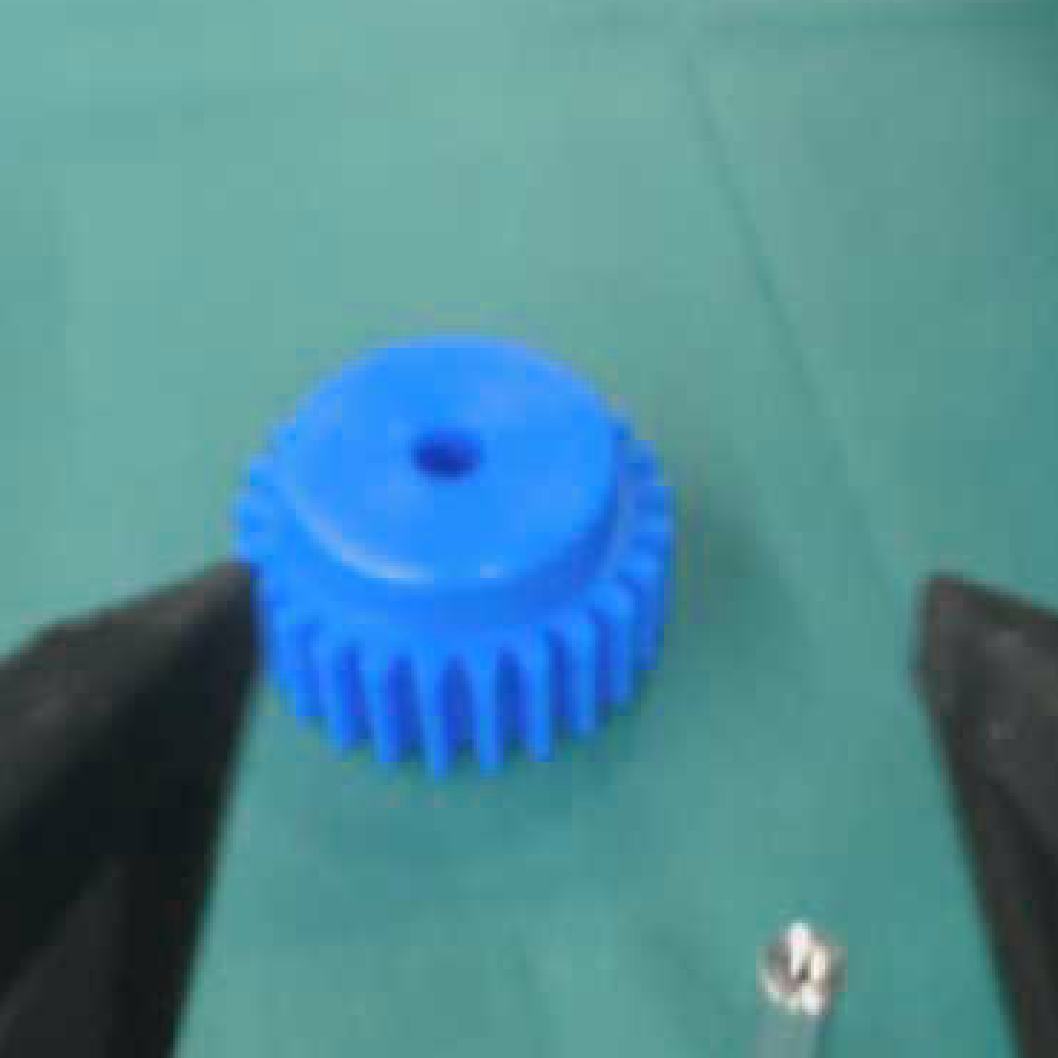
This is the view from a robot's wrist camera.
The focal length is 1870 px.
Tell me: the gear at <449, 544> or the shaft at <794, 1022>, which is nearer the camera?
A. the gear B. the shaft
B
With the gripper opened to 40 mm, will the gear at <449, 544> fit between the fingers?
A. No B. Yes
A
